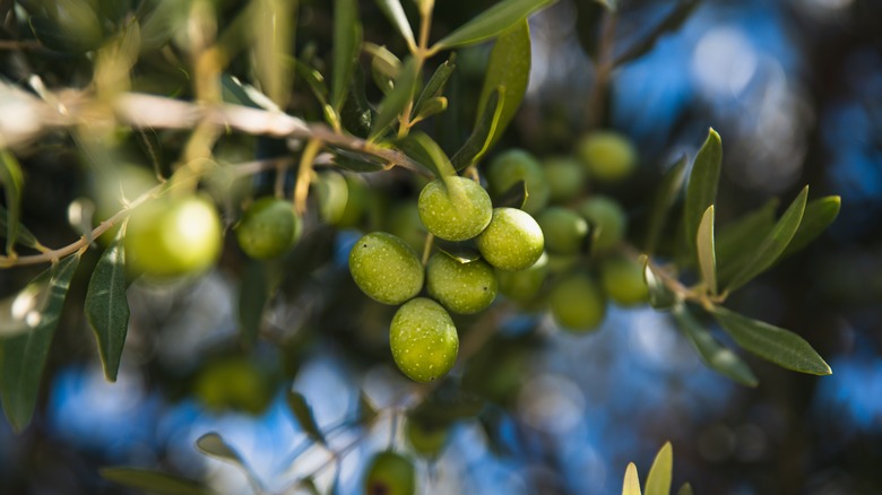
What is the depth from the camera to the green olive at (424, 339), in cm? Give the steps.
Edge pixels: (424, 297), (424, 382)
Physical size parallel to the image plane: about 2.3 cm
Size in pixels = 382 - 297 = 85 px
Focal length: about 1860 px
Depth = focal length * physical size / size in pixels = 1860 * 2.3 / 85 = 50.3 cm
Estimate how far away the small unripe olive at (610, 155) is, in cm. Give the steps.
Edge pixels: (577, 153), (637, 153)
Physical size parallel to the image plane: about 2.1 cm
Size in pixels = 637 - 577 = 60 px
Depth = focal length * physical size / size in pixels = 1860 * 2.1 / 60 = 65.1 cm
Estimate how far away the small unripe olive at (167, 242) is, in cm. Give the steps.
Edge pixels: (124, 237), (222, 237)
Physical size parallel to the image plane: about 2.4 cm
Size in pixels = 222 - 124 = 98 px
Depth = focal length * physical size / size in pixels = 1860 * 2.4 / 98 = 45.6 cm
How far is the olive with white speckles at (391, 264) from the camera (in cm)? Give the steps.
Edge pixels: (349, 268), (424, 268)
Physical size parallel to the image plane: about 2.0 cm
Size in pixels = 424 - 349 = 75 px
Depth = focal length * physical size / size in pixels = 1860 * 2.0 / 75 = 49.6 cm
